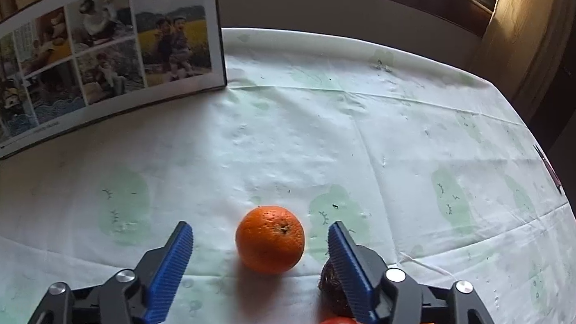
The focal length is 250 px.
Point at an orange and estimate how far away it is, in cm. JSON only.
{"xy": [269, 239], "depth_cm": 12.5}
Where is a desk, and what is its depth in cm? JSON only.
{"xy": [405, 148], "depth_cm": 21.5}
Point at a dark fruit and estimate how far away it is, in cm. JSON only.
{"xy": [333, 287], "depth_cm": 11.9}
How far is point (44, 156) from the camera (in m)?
0.186
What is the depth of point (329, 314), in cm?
12.5
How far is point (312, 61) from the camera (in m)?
0.300
